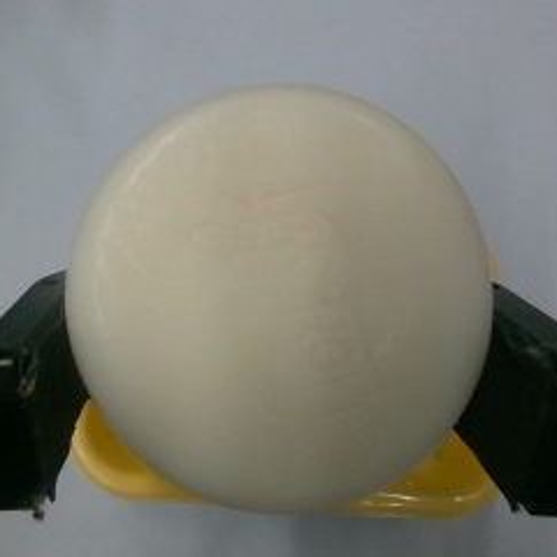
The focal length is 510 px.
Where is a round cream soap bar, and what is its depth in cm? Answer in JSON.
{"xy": [281, 284], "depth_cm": 6.0}
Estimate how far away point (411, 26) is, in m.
0.228
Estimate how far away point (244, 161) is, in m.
0.062
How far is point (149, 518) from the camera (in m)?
0.173
